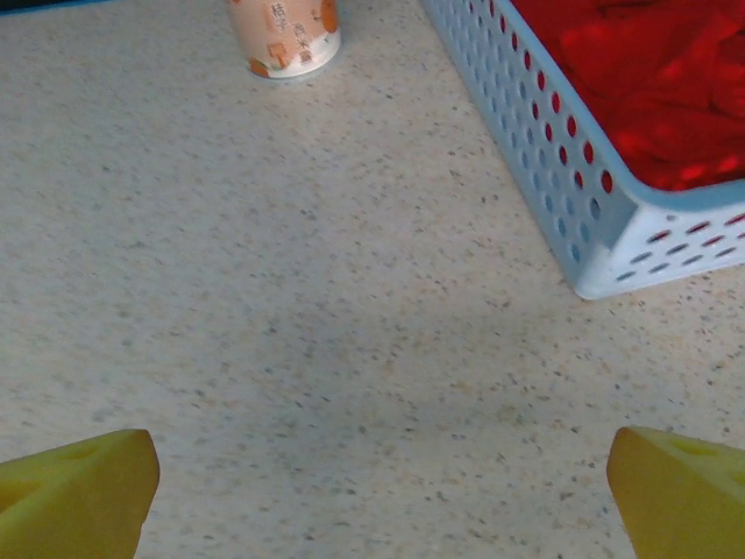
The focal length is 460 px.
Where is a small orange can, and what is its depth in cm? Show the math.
Position in the image: (288, 37)
Edges: (239, 39), (340, 39)
Size in the image = 340 - 239 = 101 px
True size ~ 6.9 cm
Depth = focal length * true size / size in the image = 460 * 6.9 / 101 = 31.4 cm
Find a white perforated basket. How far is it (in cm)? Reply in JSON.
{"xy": [622, 235], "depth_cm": 15.8}
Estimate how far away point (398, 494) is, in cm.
17.8
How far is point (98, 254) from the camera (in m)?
0.257
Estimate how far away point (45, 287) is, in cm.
24.9
